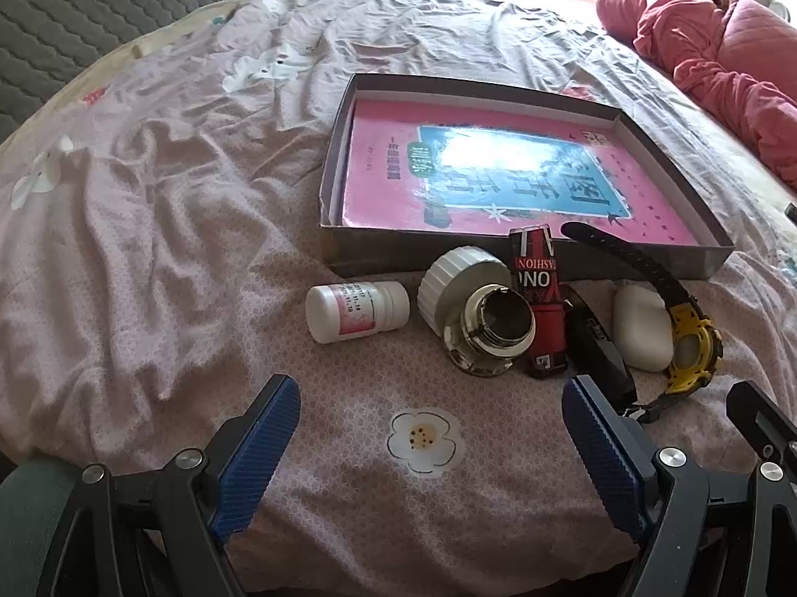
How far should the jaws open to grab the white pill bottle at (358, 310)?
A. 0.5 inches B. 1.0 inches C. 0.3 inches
B
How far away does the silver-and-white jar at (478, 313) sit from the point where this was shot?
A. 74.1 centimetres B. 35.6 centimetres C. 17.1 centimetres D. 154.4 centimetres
C
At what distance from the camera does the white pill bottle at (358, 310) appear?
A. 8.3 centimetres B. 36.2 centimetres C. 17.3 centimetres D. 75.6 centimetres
C
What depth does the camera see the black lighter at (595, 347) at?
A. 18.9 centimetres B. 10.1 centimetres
A
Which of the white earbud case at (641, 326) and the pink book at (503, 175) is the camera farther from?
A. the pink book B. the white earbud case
A
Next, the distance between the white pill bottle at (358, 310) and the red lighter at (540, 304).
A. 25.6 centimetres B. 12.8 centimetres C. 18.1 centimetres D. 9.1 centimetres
D
